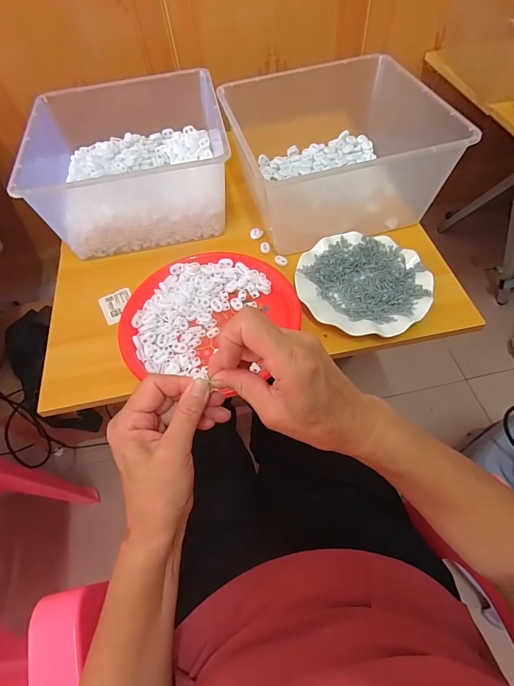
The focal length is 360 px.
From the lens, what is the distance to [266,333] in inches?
8.90

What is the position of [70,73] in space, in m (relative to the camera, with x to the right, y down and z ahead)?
(-0.397, -0.572, 0.773)

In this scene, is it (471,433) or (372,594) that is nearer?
(372,594)

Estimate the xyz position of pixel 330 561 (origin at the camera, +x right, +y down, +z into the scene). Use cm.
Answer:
(7.0, 20.9, 34.1)

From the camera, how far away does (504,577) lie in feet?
0.918

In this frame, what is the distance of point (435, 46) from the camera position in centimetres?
87.6

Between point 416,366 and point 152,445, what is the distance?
89.7 centimetres

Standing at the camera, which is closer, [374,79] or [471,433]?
[374,79]

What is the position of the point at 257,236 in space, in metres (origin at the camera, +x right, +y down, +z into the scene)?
(0.000, -0.175, 0.596)

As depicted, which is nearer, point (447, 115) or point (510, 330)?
point (447, 115)

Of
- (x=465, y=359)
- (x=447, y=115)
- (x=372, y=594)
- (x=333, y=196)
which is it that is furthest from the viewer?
(x=465, y=359)

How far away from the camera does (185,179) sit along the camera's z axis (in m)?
0.511

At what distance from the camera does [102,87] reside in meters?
0.618

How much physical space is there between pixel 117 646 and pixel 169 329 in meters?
0.344

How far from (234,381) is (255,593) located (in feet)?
0.698

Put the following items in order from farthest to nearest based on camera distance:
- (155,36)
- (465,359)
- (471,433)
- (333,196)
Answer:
(465,359), (471,433), (155,36), (333,196)

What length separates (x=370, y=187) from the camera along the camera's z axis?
626mm

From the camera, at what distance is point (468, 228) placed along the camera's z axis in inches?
45.41

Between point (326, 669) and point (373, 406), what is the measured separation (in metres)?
0.181

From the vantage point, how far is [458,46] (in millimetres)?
890

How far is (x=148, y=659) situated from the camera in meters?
0.260

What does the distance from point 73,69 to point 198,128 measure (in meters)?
0.344

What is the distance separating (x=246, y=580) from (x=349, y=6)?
1.053m
